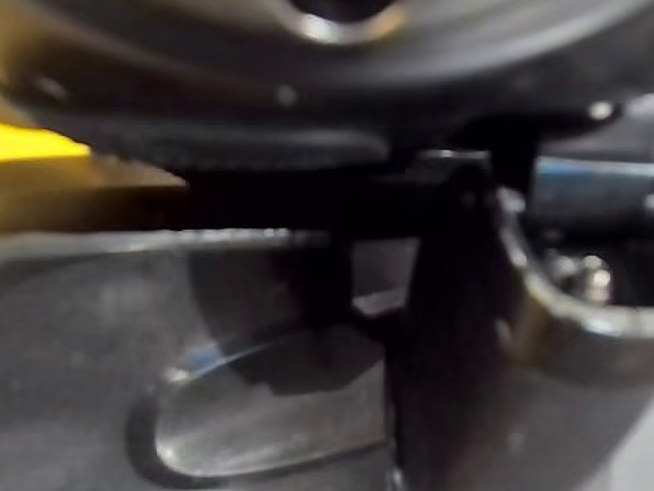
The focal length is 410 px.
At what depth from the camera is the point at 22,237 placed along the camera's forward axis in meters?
0.072

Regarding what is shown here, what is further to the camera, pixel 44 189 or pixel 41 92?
pixel 44 189

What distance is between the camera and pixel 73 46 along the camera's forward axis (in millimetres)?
48

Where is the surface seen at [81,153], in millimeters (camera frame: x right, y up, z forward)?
(-53, 20, 90)

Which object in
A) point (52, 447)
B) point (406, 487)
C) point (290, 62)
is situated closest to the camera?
point (290, 62)

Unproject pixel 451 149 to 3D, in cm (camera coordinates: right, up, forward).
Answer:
(1.9, 1.5, 6.3)

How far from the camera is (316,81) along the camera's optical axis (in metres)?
0.049

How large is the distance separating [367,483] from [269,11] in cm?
13.4

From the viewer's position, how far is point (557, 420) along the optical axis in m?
0.055

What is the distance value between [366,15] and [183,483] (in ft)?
0.410

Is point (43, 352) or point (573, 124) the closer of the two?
point (573, 124)

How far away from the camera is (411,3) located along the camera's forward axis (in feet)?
0.151

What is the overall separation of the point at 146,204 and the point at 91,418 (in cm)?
5.9

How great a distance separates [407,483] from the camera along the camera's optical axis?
0.078 meters

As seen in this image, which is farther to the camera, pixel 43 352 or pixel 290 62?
pixel 43 352

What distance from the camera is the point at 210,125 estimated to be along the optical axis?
56 millimetres

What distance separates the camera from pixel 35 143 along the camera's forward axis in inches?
3.53

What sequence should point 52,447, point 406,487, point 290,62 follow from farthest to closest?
point 52,447 → point 406,487 → point 290,62

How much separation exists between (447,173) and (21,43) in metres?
0.059

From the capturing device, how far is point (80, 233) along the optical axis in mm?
84

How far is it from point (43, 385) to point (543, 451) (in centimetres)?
10.4

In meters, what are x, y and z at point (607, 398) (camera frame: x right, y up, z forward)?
(0.036, -0.020, 0.051)
